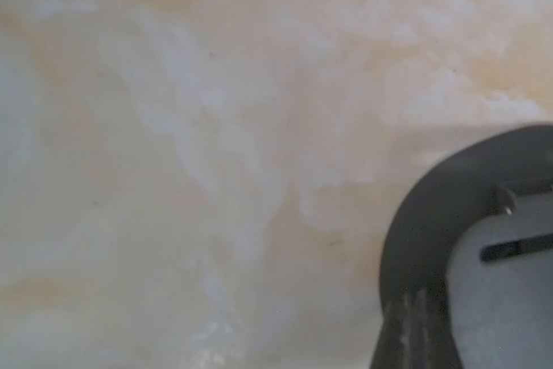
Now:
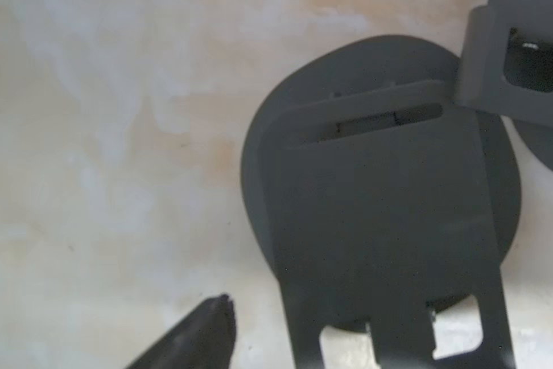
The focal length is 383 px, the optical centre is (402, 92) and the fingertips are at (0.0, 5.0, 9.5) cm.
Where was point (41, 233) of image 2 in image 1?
[148, 358]
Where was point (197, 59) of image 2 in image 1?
[354, 144]
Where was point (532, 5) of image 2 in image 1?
out of view
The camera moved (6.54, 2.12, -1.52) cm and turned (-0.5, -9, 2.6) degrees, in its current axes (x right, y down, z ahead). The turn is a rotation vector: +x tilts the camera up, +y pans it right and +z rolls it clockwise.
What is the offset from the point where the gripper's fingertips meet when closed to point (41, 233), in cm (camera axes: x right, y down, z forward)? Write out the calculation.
Same point in image 1: (148, 358)
Lens distortion: small
Corrected for the turn = (148, 358) rotated by (0.5, 9, -2.6) degrees = (239, 341)
Shift in x = 239 − 41 = 198 px
Pixels from centre = 239 − 402 = -163 px
Depth = (focal length × move right − pixels from centre × move ahead) / shift = (383 × 6.54 − (-163) × (-1.52)) / 198 = (2504.82 − 247.76) / 198 = 2257.06 / 198 = 11.4 cm
Right of the camera ≈ -10.8 cm
Down from the camera ≈ 3.9 cm
From the fingertips = (right, down, depth) − fingertips = (-10.8, 3.9, 11.4) − (0.0, 5.0, 9.5) = (-10.8, -1.1, 1.9) cm
Would the fingertips close on that exact spot? no
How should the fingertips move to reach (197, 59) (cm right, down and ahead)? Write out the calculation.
Same point in image 1: (354, 144)
Lens distortion: small
Corrected for the turn = (354, 144) rotated by (0.5, 9, -2.6) degrees = (417, 141)
Shift in x = 417 − 197 = 220 px
Pixels from centre = 417 − 402 = 15 px
Depth = (focal length × move right − pixels from centre × move ahead) / shift = (383 × 6.54 − 15 × (-1.52)) / 220 = (2504.82 − (-22.8)) / 220 = 2527.62 / 220 = 11.5 cm
Right of the camera = (x − centre x) × depth / focal length = (197 − 402) × 11.5 / 383 = -6.2 cm
Down from the camera = (y − centre y) × depth / focal length = (59 − 92) × 11.5 / 383 = -1.0 cm
From the fingertips = (right, down, depth) − fingertips = (-6.2, -1.0, 11.5) − (0.0, 5.0, 9.5) = (-6.2, -6.0, 2.0) cm
Would the fingertips close on that exact spot? no
